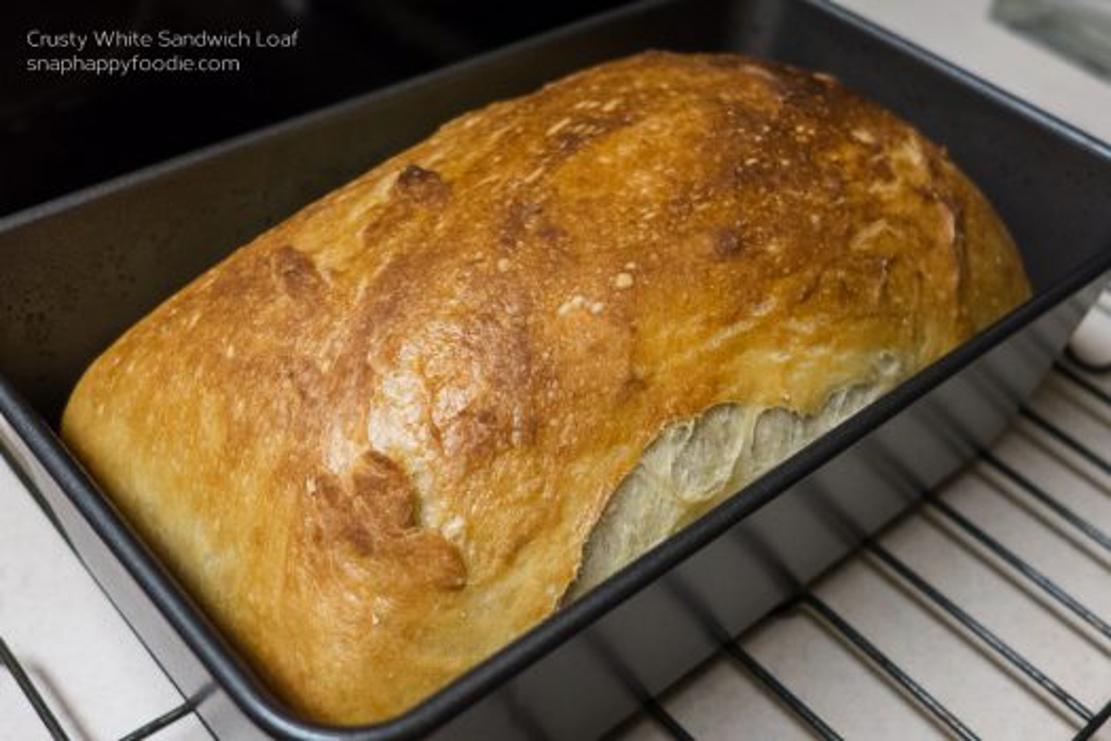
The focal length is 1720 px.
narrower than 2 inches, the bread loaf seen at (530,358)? no
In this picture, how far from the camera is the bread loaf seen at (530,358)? The camera's distance to the bread loaf seen at (530,358) comes out to 13.5 inches.
